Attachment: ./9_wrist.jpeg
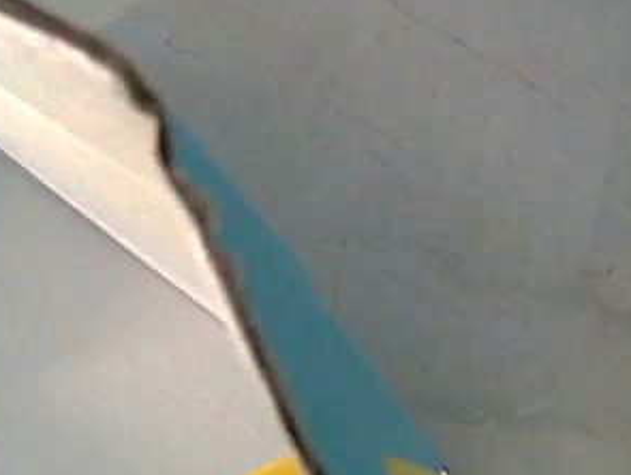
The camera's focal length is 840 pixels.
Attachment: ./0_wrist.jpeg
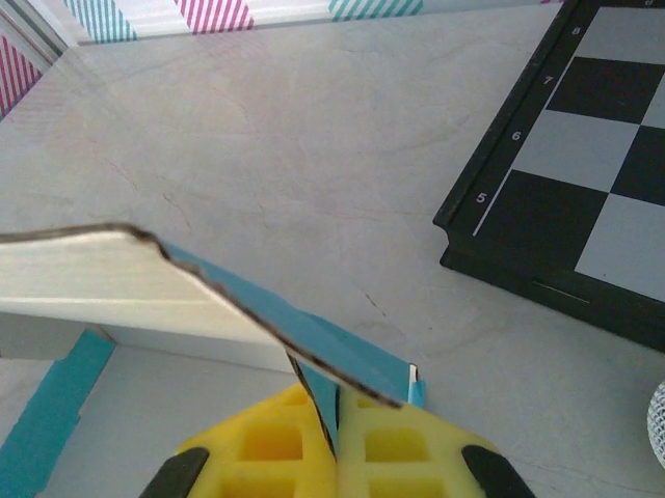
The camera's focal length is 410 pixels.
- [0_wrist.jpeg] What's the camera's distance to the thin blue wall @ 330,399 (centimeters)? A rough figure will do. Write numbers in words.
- eight centimetres
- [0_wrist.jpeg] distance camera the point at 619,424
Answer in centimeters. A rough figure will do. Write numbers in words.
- sixteen centimetres
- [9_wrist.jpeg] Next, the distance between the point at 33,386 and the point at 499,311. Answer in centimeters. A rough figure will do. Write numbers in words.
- fourteen centimetres
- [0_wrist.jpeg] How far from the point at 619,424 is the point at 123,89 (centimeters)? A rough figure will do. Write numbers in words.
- fifty centimetres
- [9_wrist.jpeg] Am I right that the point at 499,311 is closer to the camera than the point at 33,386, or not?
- yes
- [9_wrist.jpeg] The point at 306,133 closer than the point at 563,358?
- no
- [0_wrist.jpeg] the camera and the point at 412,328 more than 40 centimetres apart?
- no
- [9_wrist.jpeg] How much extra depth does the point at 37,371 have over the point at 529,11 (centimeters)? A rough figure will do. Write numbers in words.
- four centimetres
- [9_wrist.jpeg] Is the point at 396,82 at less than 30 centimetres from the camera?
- yes
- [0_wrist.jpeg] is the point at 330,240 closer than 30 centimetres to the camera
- yes
